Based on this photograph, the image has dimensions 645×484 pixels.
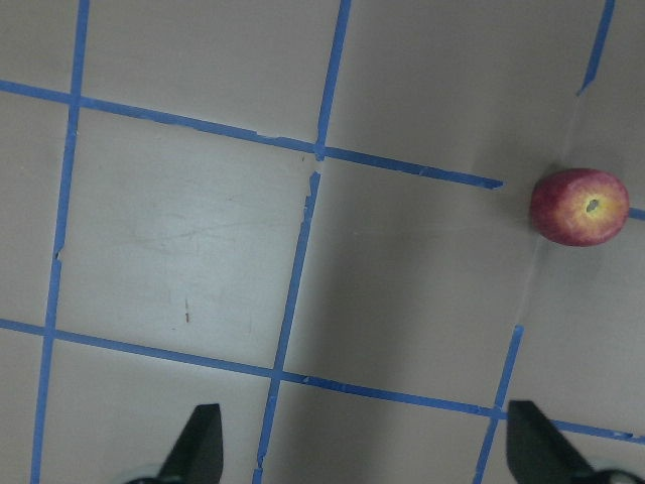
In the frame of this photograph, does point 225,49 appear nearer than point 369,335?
Yes

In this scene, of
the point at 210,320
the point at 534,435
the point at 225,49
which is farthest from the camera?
the point at 210,320

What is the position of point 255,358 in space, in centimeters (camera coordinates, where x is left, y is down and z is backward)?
(7.5, 12.3, -48.8)

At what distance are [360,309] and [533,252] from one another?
18.4cm

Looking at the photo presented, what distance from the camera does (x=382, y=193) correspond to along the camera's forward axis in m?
0.46

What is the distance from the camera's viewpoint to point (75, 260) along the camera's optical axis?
0.47 m

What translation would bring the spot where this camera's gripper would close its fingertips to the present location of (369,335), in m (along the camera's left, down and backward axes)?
(-0.032, 0.039, -0.324)

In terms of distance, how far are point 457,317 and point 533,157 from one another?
17.5 cm

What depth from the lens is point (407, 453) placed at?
1.668 feet

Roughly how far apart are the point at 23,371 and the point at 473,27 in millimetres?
567

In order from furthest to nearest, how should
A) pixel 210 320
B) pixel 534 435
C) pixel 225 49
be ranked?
pixel 210 320
pixel 225 49
pixel 534 435

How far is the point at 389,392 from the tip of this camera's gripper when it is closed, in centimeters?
35.4

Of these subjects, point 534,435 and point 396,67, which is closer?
point 534,435

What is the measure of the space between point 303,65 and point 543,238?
291 mm

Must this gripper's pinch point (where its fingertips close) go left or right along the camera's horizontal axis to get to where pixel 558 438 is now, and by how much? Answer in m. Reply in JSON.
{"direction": "right", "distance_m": 0.048}

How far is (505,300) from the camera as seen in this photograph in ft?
1.57

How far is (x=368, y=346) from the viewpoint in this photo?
1.595 feet

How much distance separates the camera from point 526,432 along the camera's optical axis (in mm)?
131

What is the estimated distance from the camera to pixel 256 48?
0.43 m

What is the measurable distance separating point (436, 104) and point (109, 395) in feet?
1.47

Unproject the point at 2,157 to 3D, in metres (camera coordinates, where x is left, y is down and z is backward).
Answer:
(0.314, -0.081, -0.449)

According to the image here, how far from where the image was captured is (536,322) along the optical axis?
0.48 metres

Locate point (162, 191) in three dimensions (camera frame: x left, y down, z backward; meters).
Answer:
(0.161, -0.049, -0.456)

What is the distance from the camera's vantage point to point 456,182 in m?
0.46

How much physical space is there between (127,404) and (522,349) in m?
0.42

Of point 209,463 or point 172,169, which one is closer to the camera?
point 209,463

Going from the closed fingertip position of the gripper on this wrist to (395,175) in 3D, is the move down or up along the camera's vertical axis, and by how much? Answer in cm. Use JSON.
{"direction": "up", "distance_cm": 12.2}
